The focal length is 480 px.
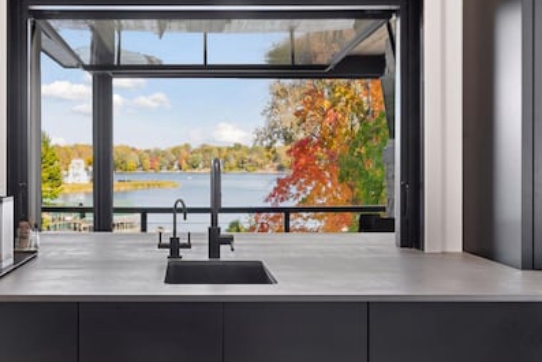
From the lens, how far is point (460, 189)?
7.35 ft

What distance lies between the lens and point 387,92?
3.19 m

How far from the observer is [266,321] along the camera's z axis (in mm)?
1381

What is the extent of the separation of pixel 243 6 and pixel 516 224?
1.41m

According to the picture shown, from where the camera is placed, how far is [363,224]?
297 cm

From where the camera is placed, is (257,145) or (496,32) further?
(257,145)

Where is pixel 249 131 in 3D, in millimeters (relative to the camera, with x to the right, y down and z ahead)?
(-215, -466, 4495)

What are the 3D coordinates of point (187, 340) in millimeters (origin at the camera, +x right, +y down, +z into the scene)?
(-240, 455, 1355)

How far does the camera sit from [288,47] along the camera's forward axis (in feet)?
11.1

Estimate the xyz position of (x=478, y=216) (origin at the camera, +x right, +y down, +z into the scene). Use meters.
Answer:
(0.85, 0.15, 2.11)

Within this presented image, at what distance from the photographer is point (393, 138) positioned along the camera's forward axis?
2.50 meters

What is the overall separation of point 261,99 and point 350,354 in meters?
3.34

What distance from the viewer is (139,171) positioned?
3.91 m

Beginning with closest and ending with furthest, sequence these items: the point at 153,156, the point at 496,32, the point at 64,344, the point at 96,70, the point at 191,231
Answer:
the point at 64,344, the point at 496,32, the point at 191,231, the point at 96,70, the point at 153,156

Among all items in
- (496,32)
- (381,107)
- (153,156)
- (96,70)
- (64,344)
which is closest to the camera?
(64,344)

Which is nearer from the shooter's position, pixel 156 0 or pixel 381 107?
pixel 156 0

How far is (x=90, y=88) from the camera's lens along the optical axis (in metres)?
3.21

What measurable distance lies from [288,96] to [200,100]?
2.86ft

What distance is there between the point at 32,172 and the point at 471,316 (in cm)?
189

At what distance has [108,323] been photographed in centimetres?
133

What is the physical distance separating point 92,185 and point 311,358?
2.24 metres

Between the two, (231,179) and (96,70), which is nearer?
(96,70)

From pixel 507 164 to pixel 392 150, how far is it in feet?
2.17
